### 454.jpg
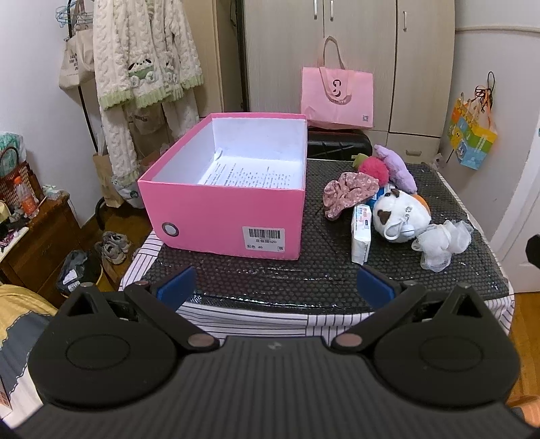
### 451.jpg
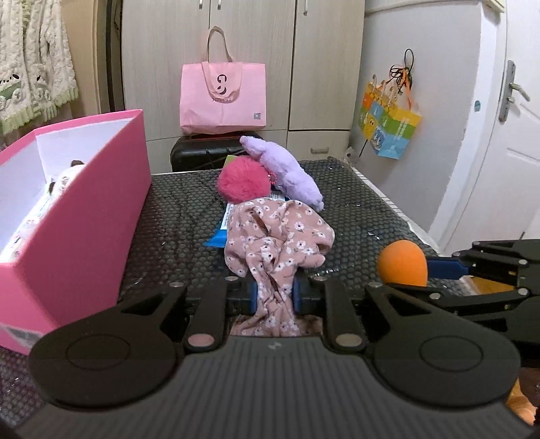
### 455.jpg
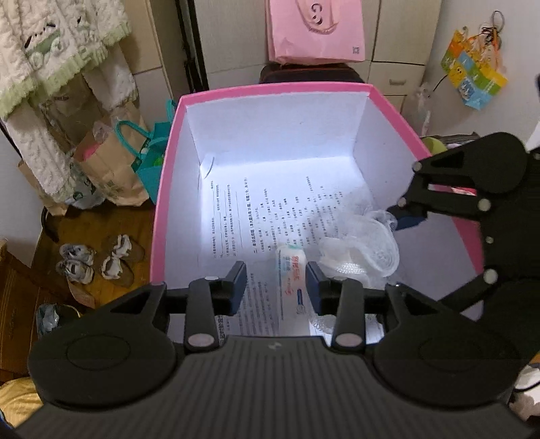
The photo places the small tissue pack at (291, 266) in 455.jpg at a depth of 7.6in.
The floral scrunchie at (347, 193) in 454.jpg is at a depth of 14.9in.
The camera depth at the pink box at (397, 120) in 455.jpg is 8.1in.
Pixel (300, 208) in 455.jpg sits 10.8in from the camera.
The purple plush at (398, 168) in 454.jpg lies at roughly 16.3in from the camera.
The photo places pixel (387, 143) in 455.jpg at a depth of 8.9in.
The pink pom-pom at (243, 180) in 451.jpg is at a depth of 10.3in.
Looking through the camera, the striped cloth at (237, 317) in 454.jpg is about 10.2in away.
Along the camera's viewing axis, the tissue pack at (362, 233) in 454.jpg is 11.9in out.
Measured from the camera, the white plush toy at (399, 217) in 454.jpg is 12.1in away.
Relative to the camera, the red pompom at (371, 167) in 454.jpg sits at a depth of 16.6in.
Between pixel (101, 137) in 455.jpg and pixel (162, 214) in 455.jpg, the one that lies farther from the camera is pixel (101, 137) in 455.jpg.
